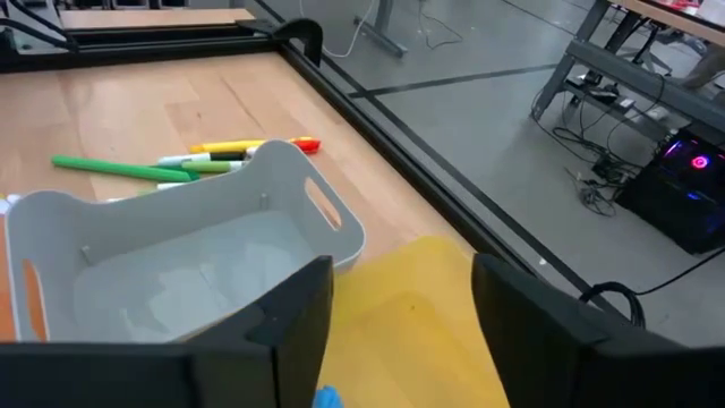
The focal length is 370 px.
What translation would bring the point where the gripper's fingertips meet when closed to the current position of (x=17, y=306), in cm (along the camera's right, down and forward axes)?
(-18.0, 3.0, 6.9)

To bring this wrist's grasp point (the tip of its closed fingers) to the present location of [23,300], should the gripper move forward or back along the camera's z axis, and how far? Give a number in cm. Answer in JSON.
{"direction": "forward", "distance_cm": 7.6}

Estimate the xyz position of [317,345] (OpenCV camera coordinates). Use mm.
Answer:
(-11, 32, 86)

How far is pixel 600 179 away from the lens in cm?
217.1

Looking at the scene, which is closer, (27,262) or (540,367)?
(540,367)

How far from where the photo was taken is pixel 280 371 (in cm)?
6.1

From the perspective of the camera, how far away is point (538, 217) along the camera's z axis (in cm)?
181.8

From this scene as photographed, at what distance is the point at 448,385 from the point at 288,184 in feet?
0.693

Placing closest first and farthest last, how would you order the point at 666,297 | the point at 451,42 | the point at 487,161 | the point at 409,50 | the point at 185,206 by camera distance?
1. the point at 185,206
2. the point at 666,297
3. the point at 487,161
4. the point at 409,50
5. the point at 451,42

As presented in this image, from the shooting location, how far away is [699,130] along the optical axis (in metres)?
1.787

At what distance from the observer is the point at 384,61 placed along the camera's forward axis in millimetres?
2724

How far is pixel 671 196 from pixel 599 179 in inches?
14.05

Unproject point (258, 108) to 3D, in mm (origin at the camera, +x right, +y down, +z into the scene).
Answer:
(-140, -130, 486)

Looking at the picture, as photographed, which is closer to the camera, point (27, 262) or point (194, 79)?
point (27, 262)

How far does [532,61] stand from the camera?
3.312 meters

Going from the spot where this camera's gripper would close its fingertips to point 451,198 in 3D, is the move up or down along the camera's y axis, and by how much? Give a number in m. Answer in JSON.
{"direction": "up", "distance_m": 0.027}

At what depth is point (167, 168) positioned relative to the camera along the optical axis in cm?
37.0

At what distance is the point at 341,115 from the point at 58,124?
1.058ft

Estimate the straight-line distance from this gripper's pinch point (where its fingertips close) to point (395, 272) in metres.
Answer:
0.194

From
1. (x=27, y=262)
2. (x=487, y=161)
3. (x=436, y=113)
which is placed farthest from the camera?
(x=436, y=113)

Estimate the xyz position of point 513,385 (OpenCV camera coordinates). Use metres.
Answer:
(0.034, 0.040, 0.082)

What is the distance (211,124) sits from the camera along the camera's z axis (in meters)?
0.442

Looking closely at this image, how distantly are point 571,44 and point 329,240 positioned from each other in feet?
8.324

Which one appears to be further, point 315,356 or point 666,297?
point 666,297

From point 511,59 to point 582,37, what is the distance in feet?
3.713

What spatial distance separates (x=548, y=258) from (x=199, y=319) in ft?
5.423

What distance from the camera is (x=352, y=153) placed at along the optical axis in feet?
1.496
